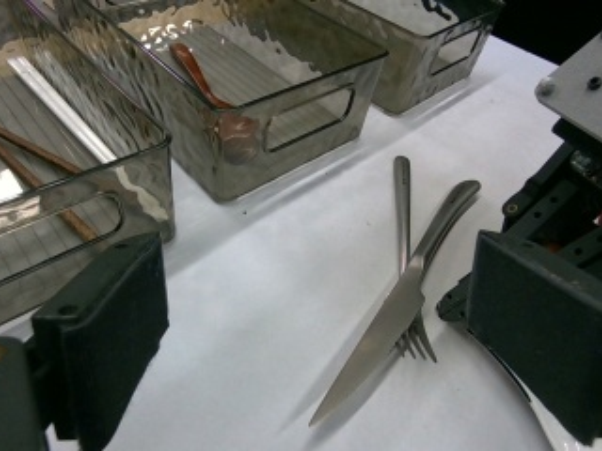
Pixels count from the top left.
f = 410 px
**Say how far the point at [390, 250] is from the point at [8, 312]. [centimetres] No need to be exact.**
The distance is about 22 centimetres.

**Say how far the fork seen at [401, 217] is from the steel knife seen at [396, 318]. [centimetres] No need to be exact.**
The distance is about 9 centimetres.

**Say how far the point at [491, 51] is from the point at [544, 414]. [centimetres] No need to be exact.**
The distance is about 45 centimetres.

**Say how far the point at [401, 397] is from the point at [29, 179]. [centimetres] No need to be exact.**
The distance is about 26 centimetres.

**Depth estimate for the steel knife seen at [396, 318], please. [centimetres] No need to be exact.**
Approximately 23 centimetres.

